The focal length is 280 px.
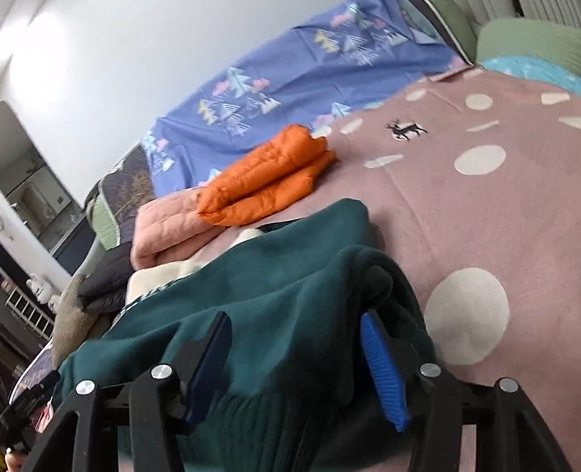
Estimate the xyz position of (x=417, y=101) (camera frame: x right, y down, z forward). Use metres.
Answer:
(0.310, -0.338, 0.591)

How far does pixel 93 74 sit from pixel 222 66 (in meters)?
0.881

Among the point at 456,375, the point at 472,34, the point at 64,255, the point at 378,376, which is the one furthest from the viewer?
the point at 64,255

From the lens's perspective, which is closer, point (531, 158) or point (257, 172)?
point (531, 158)

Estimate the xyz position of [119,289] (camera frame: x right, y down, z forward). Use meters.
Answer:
(-0.394, 0.119, 0.552)

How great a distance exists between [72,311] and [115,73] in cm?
134.2

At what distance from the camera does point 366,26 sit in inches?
33.61

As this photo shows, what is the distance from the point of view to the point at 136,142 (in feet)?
4.455

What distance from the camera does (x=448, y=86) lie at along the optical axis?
0.570m

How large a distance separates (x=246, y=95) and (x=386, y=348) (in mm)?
1189

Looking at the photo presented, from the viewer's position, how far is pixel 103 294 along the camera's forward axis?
537 millimetres

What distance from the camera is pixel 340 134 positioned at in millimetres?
686

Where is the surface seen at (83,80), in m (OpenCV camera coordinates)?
(-1.278, -0.968, 1.185)

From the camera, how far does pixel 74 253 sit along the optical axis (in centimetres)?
258.8

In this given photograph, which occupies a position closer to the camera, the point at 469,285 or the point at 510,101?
the point at 469,285

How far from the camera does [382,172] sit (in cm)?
37.2

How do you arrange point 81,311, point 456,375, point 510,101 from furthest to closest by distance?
point 81,311 → point 510,101 → point 456,375

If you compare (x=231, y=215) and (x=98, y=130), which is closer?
(x=231, y=215)

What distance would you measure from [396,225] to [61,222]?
14.076 feet

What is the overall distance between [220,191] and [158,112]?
1.155 m

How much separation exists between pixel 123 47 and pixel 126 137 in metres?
0.544

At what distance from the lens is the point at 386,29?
84.2cm

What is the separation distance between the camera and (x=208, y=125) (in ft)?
3.758
